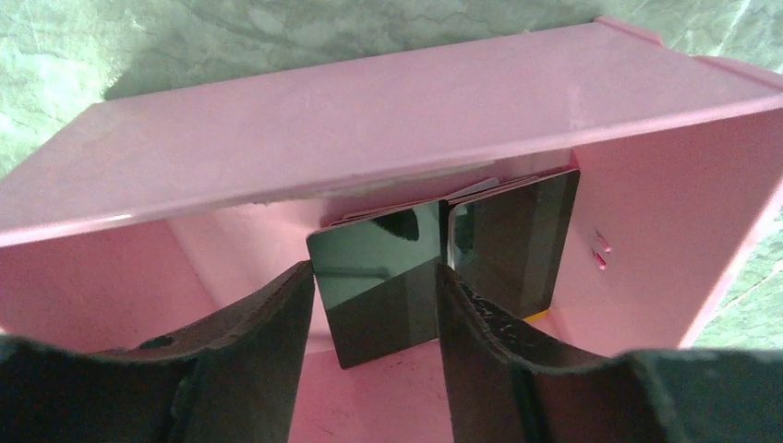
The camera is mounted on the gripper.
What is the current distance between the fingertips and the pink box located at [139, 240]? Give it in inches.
approx. 3.3 in
